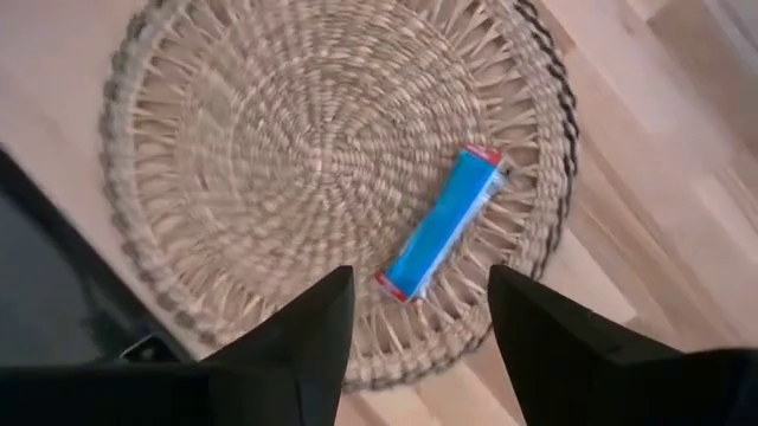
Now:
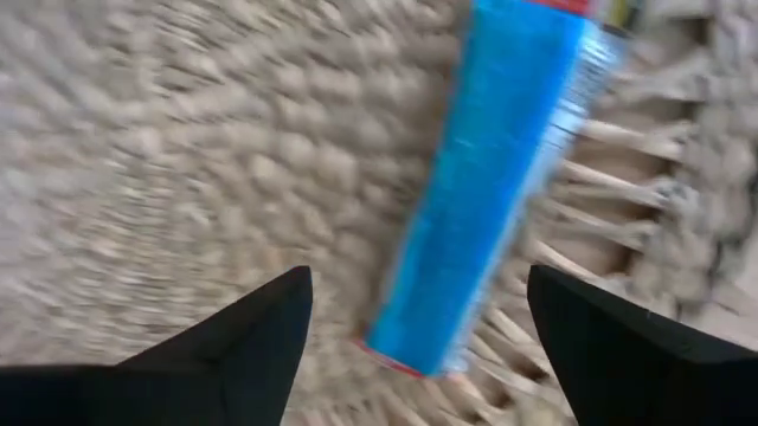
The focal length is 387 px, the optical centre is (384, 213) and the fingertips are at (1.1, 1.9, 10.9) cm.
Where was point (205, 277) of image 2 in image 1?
[313, 232]
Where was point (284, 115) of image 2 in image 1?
[380, 171]
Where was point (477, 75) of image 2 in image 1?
[454, 179]
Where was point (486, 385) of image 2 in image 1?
[431, 318]
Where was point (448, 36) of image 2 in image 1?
[449, 160]
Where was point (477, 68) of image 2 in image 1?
[455, 177]
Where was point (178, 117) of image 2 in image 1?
[335, 160]
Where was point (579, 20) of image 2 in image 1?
[492, 168]
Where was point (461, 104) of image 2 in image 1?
[446, 189]
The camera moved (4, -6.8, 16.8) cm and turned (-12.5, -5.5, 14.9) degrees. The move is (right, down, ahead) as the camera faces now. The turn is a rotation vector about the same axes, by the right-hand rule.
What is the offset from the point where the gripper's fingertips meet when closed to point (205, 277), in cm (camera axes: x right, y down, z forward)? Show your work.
In image 1: (313, 232)
Lens distortion: small
Without the rotation = (313, 232) rotated by (12.5, 5.5, -14.9) degrees = (346, 161)
Disparity in x = 346 - 205 = 141 px
Pixels from centre = 346 - 384 = -38 px
Depth = (focal length * move right - pixels from centre * move ahead) / disparity = (387 * 4 - (-38) * 16.8) / 141 = (1548 - (-638.4)) / 141 = 2186.4 / 141 = 15.5 cm
Right of the camera = (x - centre x) * depth / focal length = (205 - 384) * 15.5 / 387 = -7.2 cm
Down from the camera = (y - centre y) * depth / focal length = (277 - 213) * 15.5 / 387 = 2.6 cm
From the fingertips = (right, down, depth) - fingertips = (-7.2, 2.6, 15.5) - (1.1, 1.9, 10.9) = (-8.3, 0.7, 4.6) cm
Would closing now pinch that exact spot? no
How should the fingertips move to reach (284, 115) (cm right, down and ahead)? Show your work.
In image 1: (380, 171)
Lens distortion: small
Without the rotation = (380, 171) rotated by (12.5, 5.5, -14.9) degrees = (395, 80)
Disparity in x = 395 - 284 = 111 px
Pixels from centre = 395 - 384 = 11 px
Depth = (focal length * move right - pixels from centre * move ahead) / disparity = (387 * 4 - 11 * 16.8) / 111 = (1548 - 184.8) / 111 = 1363.2 / 111 = 12.3 cm
Right of the camera = (x - centre x) * depth / focal length = (284 - 384) * 12.3 / 387 = -3.2 cm
Down from the camera = (y - centre y) * depth / focal length = (115 - 213) * 12.3 / 387 = -3.1 cm
From the fingertips = (right, down, depth) - fingertips = (-3.2, -3.1, 12.3) - (1.1, 1.9, 10.9) = (-4.3, -5.0, 1.4) cm
Would closing now pinch that exact spot? no
